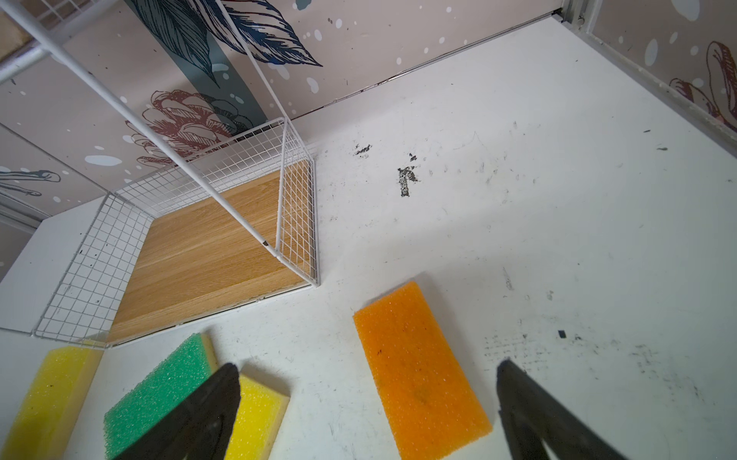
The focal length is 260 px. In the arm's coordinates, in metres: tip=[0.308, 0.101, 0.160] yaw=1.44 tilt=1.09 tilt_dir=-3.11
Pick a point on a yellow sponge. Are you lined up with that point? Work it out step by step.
Yellow sponge: pixel (60, 409)
Spot straight below the gripper: (414, 395)
Offset right in the picture: about -0.410 m
Offset up in the picture: about -0.005 m
Picture right, in the arm's axes = (cos(yaw), sin(yaw)) = (cos(1.44), sin(1.44)) = (0.130, 0.991)
Picture up, in the arm's axes = (-sin(yaw), cos(yaw)) = (-0.991, 0.130)
Move = offset right * picture right + offset up * picture up = -0.410 * (0.130, 0.991) + (-0.005) * (-0.991, 0.130) = (-0.048, -0.407) m
New position = tip + move = (0.308, 0.101) + (-0.048, -0.407) = (0.260, -0.306) m
Distance to move = sqrt((-0.048)^2 + (-0.407)^2) = 0.410 m
Lined up (within 0.02 m)? 0.410 >= 0.02, so no
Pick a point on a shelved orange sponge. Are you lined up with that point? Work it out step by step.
Shelved orange sponge: pixel (436, 416)
Spot straight below the gripper: (414, 395)
Offset right in the picture: about 0.015 m
Offset up in the picture: about -0.012 m
Picture right, in the arm's axes = (cos(yaw), sin(yaw)) = (cos(1.44), sin(1.44)) = (0.130, 0.991)
Picture up, in the arm's axes = (-sin(yaw), cos(yaw)) = (-0.991, 0.130)
Move = offset right * picture right + offset up * picture up = 0.015 * (0.130, 0.991) + (-0.012) * (-0.991, 0.130) = (0.014, 0.013) m
New position = tip + move = (0.308, 0.101) + (0.014, 0.013) = (0.322, 0.114) m
Distance to move = sqrt(0.014^2 + 0.013^2) = 0.019 m
Lined up (within 0.02 m)? 0.019 < 0.02, so yes
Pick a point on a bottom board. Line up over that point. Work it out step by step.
Bottom board: pixel (203, 269)
Spot straight below the gripper: (414, 395)
Offset right in the picture: about -0.264 m
Offset up in the picture: about 0.140 m
Picture right, in the arm's axes = (cos(yaw), sin(yaw)) = (cos(1.44), sin(1.44)) = (0.130, 0.991)
Picture up, in the arm's axes = (-sin(yaw), cos(yaw)) = (-0.991, 0.130)
Move = offset right * picture right + offset up * picture up = -0.264 * (0.130, 0.991) + 0.140 * (-0.991, 0.130) = (-0.173, -0.243) m
New position = tip + move = (0.308, 0.101) + (-0.173, -0.243) = (0.135, -0.142) m
Distance to move = sqrt((-0.173)^2 + (-0.243)^2) = 0.298 m
Lined up before moving (within 0.02 m)? 0.298 >= 0.02, so no
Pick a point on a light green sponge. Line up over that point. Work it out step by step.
Light green sponge: pixel (187, 366)
Spot straight below the gripper: (414, 395)
Offset right in the picture: about -0.234 m
Offset up in the picture: about 0.029 m
Picture right, in the arm's axes = (cos(yaw), sin(yaw)) = (cos(1.44), sin(1.44)) = (0.130, 0.991)
Picture up, in the arm's axes = (-sin(yaw), cos(yaw)) = (-0.991, 0.130)
Move = offset right * picture right + offset up * picture up = -0.234 * (0.130, 0.991) + 0.029 * (-0.991, 0.130) = (-0.059, -0.228) m
New position = tip + move = (0.308, 0.101) + (-0.059, -0.228) = (0.249, -0.127) m
Distance to move = sqrt((-0.059)^2 + (-0.228)^2) = 0.236 m
Lined up before moving (within 0.02 m)? 0.236 >= 0.02, so no
